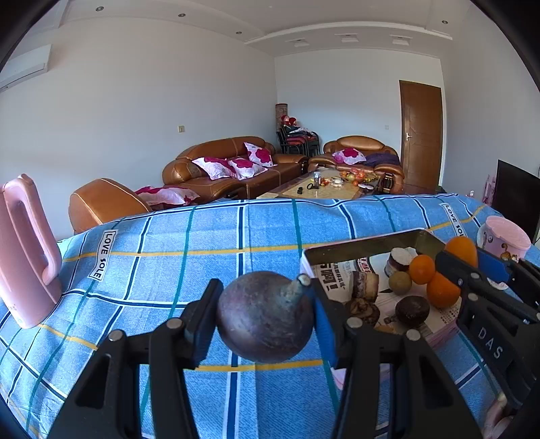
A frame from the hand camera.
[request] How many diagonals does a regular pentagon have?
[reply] A regular pentagon has five diagonals.
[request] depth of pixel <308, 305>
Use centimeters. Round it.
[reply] 9 centimeters
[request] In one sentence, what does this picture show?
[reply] Black grippers handle fruit over a cloth-covered table in a living room.
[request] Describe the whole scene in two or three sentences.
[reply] A black gripper holds a dark, round fruit above a table covered with a blue cloth, next to an open box of assorted small fruits. Another black gripper reaches in from the right and holds an orange fruit. Behind the table is a living room with brown sofas, patterned cushions, a low table and a wooden door.
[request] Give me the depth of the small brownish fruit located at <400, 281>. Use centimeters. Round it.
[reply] 19 centimeters
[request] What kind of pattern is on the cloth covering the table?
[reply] Plaid
